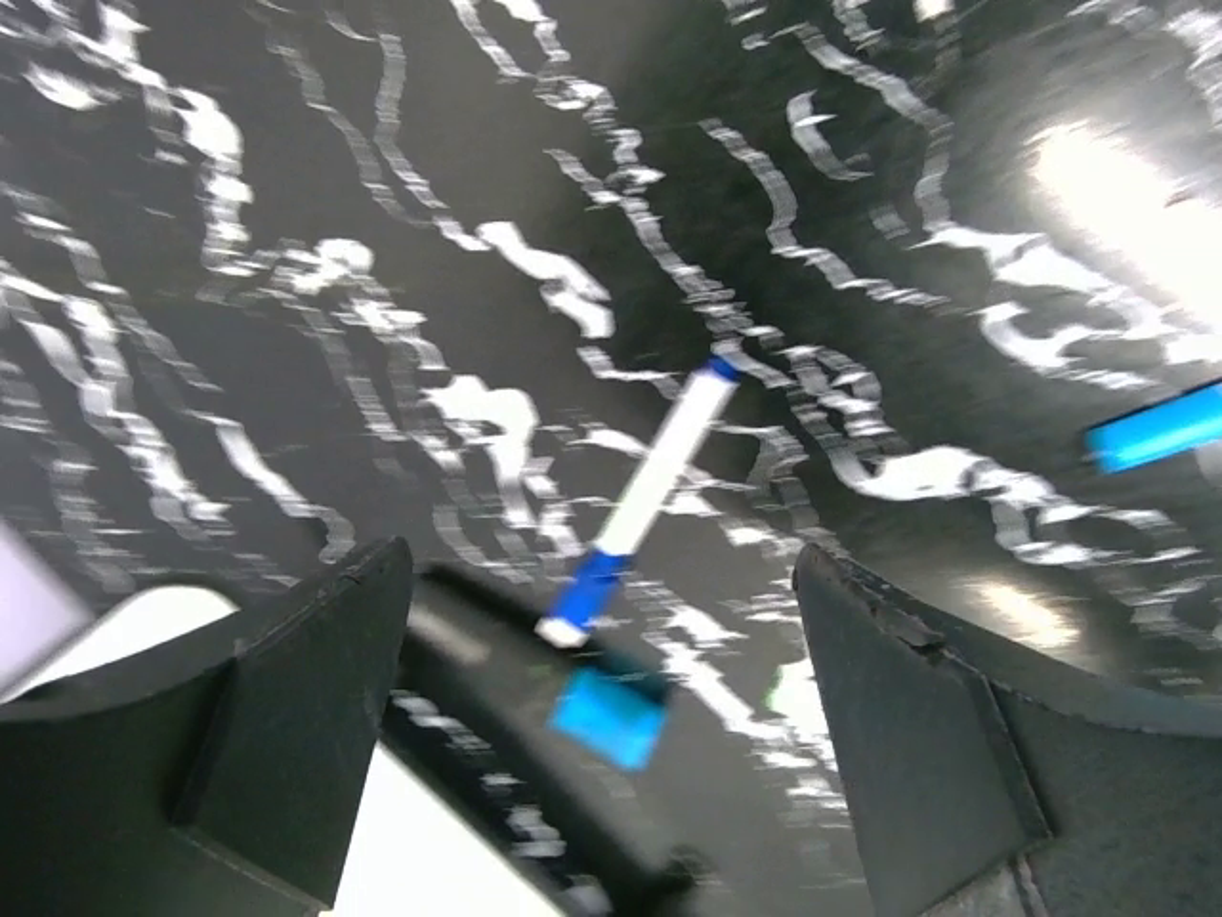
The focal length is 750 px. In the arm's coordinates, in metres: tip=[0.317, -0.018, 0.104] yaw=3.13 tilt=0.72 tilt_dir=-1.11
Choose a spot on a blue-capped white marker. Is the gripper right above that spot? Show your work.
Blue-capped white marker: at (711, 386)
Spot straight below the gripper: (717, 463)
Offset right in the image ~ -0.002 m
Offset up in the image ~ 0.024 m
Image right, in the arm's axes = (cos(yaw), sin(yaw)) = (cos(3.13), sin(3.13)) = (-1.000, 0.012)
Image up, in the arm's axes = (-sin(yaw), cos(yaw)) = (-0.012, -1.000)
Move = offset right * image right + offset up * image up = -0.002 * (-1.000, 0.012) + 0.024 * (-0.012, -1.000) = (0.002, -0.024) m
New position = tip + move = (0.317, -0.018) + (0.002, -0.024) = (0.319, -0.042) m
Distance to move = sqrt(0.002**2 + (-0.024)**2) = 0.024 m
Lined up (within 0.02 m)? 0.024 >= 0.02, so no
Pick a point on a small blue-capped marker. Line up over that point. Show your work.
Small blue-capped marker: at (1180, 425)
Spot straight below the gripper: (717, 463)
Offset right in the image ~ 0.118 m
Offset up in the image ~ 0.022 m
Image right, in the arm's axes = (cos(yaw), sin(yaw)) = (cos(3.13), sin(3.13)) = (-1.000, 0.012)
Image up, in the arm's axes = (-sin(yaw), cos(yaw)) = (-0.012, -1.000)
Move = offset right * image right + offset up * image up = 0.118 * (-1.000, 0.012) + 0.022 * (-0.012, -1.000) = (-0.118, -0.021) m
New position = tip + move = (0.317, -0.018) + (-0.118, -0.021) = (0.199, -0.039) m
Distance to move = sqrt((-0.118)**2 + (-0.021)**2) = 0.120 m
Lined up before moving (within 0.02 m)? 0.120 >= 0.02, so no
